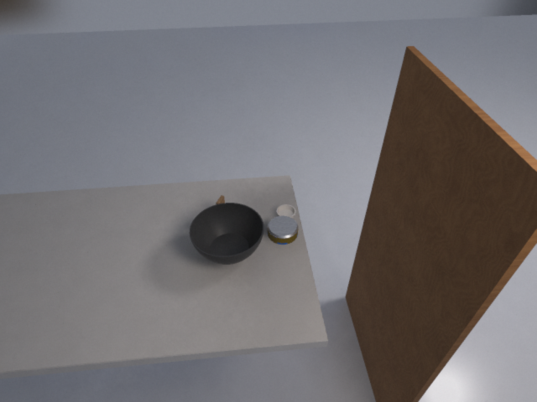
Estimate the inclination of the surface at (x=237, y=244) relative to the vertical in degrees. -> 90 degrees
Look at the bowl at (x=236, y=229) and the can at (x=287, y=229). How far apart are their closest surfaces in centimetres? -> 3.1 centimetres
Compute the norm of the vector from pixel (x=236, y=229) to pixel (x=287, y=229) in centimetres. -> 14.5 centimetres
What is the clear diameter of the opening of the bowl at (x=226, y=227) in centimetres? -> 18.3 centimetres
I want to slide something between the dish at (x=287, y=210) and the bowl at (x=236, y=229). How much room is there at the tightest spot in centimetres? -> 9.2 centimetres
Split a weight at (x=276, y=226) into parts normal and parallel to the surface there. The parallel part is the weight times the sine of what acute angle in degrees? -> 0 degrees
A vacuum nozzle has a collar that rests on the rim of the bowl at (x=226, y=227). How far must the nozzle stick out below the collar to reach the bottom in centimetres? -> 7.8 centimetres
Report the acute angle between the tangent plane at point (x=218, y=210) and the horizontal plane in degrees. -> 75 degrees
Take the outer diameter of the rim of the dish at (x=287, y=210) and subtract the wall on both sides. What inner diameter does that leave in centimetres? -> 5.0 centimetres
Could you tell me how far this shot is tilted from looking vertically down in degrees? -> 47 degrees
